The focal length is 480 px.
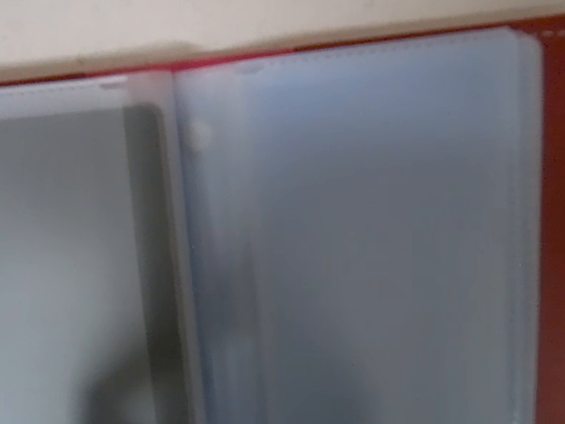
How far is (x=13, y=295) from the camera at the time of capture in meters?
0.100

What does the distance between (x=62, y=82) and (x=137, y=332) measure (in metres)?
0.053

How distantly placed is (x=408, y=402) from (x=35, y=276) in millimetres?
87

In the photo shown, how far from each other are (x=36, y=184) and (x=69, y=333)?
32mm

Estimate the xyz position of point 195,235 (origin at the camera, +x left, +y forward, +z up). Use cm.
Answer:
(2.0, 10.6, -0.5)

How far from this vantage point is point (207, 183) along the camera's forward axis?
0.347 ft

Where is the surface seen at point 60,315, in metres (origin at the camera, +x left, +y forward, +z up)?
(0.049, 0.101, -0.021)

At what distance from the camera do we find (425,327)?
0.363ft

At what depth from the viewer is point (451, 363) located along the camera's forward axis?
0.370 feet

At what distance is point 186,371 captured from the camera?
0.349ft

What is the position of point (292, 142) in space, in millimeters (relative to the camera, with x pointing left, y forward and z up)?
(-1, 103, 14)

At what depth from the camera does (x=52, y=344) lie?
4.01 inches

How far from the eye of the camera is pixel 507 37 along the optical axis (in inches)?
4.14

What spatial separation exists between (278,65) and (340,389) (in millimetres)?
67

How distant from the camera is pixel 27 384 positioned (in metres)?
0.103

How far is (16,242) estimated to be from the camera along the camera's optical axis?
0.323 feet

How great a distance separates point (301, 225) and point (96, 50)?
0.057 m

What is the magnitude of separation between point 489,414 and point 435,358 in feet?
0.058
